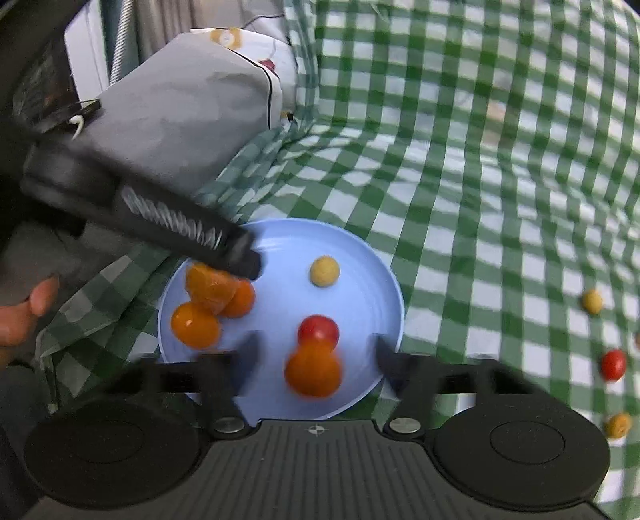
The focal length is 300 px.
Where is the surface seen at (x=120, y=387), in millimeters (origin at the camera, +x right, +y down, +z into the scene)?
(-56, 34, 66)

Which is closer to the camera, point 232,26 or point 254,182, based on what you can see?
point 254,182

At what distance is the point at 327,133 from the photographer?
474mm

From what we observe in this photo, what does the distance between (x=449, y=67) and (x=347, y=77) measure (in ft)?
0.58

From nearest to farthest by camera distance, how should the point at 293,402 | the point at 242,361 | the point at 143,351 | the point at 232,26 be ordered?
the point at 242,361
the point at 293,402
the point at 143,351
the point at 232,26

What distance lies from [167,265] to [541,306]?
0.37m

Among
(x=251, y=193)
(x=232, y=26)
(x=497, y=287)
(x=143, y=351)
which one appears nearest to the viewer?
(x=143, y=351)

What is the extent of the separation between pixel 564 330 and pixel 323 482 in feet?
0.99

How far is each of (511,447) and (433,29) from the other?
0.54 meters

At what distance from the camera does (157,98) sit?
0.885 ft

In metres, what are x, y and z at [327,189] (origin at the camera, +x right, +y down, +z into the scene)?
(0.011, -0.090, 0.335)

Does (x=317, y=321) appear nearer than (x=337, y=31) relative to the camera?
Yes

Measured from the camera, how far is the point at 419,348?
0.22 meters

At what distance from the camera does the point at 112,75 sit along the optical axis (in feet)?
1.46

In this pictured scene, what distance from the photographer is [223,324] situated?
23.4cm

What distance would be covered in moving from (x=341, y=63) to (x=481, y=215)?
0.34m

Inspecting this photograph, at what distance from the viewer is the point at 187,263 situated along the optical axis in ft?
0.82

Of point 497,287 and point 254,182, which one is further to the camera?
point 254,182

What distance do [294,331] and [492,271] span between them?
209mm

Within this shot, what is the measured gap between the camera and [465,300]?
0.26 metres

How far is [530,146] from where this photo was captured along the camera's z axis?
38.3 centimetres

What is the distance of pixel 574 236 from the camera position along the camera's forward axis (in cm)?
29.7

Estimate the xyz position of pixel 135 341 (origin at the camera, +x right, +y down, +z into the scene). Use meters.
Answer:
(-0.159, 0.063, 0.220)
